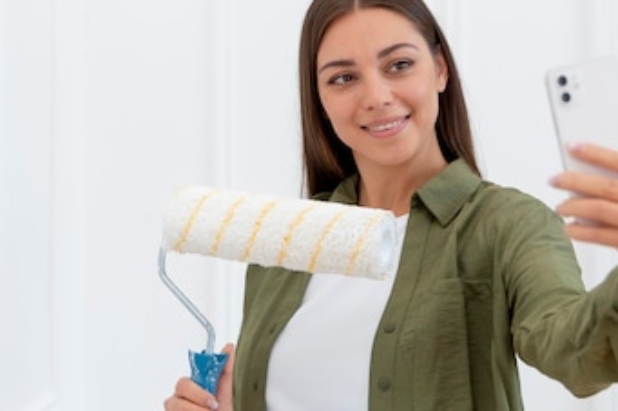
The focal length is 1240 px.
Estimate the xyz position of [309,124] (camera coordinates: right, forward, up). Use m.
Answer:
(0.00, 1.80, 0.12)

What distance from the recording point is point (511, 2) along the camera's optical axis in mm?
2455

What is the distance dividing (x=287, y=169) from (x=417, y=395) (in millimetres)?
1031

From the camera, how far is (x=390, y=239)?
4.67 ft

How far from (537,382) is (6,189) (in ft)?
3.63

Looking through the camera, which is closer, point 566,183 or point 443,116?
point 566,183

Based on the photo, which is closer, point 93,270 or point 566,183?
point 566,183

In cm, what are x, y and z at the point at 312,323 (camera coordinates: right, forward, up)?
(1, 167, -16)

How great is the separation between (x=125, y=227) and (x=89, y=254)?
0.09 meters

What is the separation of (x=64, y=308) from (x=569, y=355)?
1.41 meters

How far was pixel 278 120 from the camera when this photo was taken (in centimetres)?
252

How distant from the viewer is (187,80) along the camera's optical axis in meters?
2.54

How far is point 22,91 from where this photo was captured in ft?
6.90

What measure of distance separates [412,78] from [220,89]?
946 millimetres

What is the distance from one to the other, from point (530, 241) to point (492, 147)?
0.99 meters

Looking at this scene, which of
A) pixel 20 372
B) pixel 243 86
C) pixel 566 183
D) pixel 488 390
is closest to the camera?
pixel 566 183

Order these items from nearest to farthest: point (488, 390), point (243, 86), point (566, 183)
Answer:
point (566, 183)
point (488, 390)
point (243, 86)

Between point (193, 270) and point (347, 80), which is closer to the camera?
point (347, 80)

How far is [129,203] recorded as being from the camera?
2.56 m

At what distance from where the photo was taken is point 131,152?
8.38 ft

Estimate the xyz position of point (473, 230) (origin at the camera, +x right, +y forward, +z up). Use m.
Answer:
(0.21, 1.60, -0.03)

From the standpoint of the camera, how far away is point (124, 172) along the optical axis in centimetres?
256

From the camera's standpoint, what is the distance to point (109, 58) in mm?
2552
